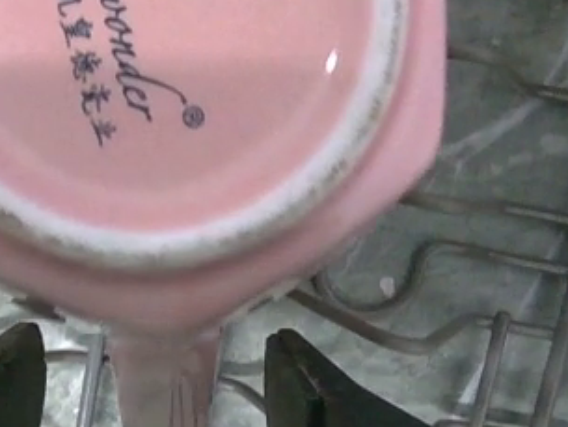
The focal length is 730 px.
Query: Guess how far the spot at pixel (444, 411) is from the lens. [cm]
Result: Close to 20.2 centimetres.
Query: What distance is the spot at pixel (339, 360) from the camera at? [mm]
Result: Close to 197 millimetres.
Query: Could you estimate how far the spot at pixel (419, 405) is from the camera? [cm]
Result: It's about 20.1 centimetres away.
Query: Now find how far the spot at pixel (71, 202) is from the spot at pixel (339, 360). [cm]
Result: That's roughly 14.1 centimetres.
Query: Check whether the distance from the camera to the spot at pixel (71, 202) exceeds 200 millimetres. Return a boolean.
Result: False
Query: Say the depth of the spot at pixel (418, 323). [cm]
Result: 19.8 centimetres, roughly.
